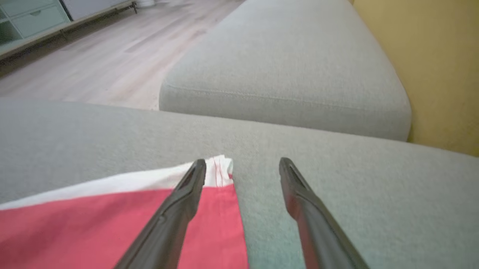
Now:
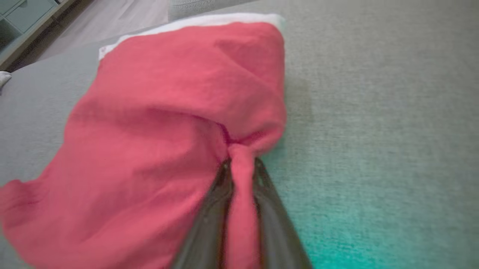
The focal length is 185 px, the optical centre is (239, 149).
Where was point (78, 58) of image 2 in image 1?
[39, 129]
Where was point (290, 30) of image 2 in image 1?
[249, 198]
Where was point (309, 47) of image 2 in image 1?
[260, 236]
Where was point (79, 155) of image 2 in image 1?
out of view
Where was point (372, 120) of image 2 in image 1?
out of view
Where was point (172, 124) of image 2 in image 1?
out of view
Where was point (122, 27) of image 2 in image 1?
[125, 60]
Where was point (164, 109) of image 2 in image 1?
out of view
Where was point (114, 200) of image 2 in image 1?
out of view
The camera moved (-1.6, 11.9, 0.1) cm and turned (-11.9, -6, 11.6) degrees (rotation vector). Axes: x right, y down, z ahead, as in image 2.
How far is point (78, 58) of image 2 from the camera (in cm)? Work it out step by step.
Same point in image 1: (39, 129)
Lens distortion: too large to triangulate
Depth ≈ 28.6 cm
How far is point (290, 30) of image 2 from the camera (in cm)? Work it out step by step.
Same point in image 1: (249, 198)
Lens distortion: small
Corrected for the turn = (249, 198) rotated by (11.9, 6, -11.6) degrees = (274, 154)
Shift in y = 154 - 30 = 124 px
Pixels from centre = 154 - 149 = 5 px
Depth = (focal length * move down - pixels from centre * move ahead) / shift = (185 * 11.9 - 5 * 0.1) / 124 = (2201.5 - 0.5) / 124 = 2201 / 124 = 17.8 cm
